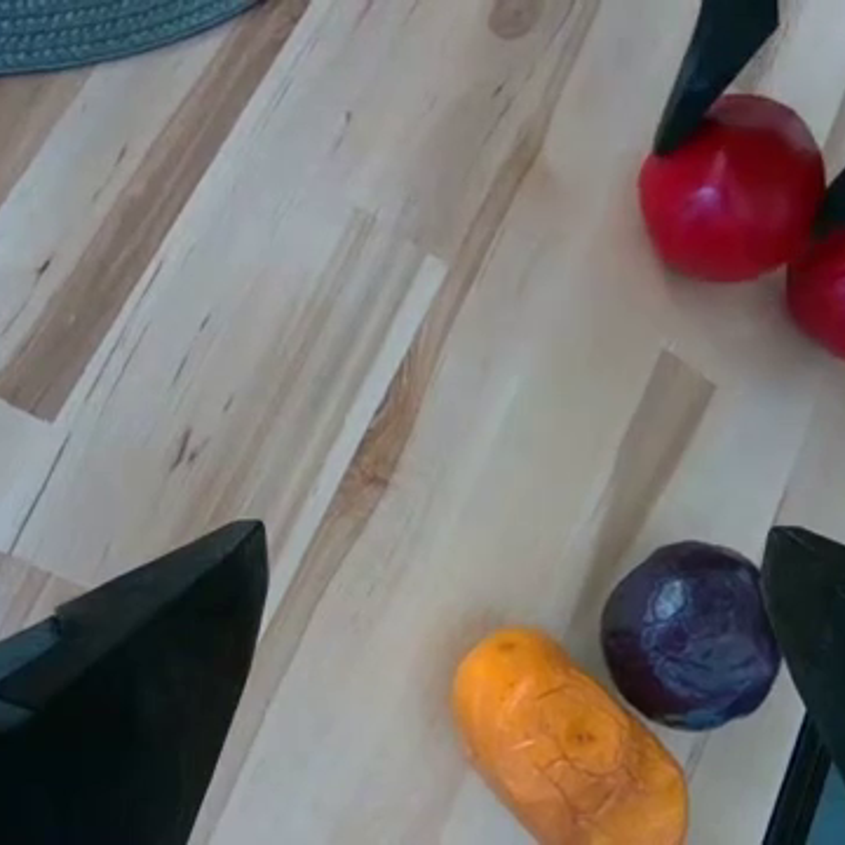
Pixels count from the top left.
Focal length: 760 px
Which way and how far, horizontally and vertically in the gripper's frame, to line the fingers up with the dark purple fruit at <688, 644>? Right 6.4 cm / down 9.6 cm
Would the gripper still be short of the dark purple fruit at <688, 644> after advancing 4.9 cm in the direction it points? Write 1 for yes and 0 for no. 1
